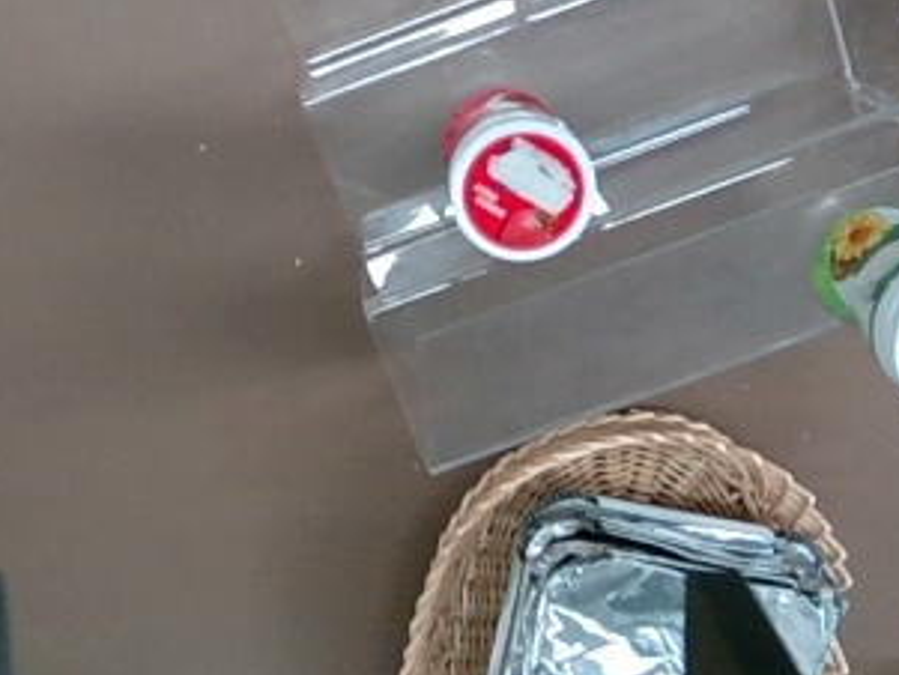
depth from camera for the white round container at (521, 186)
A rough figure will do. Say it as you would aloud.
four hundred seven millimetres
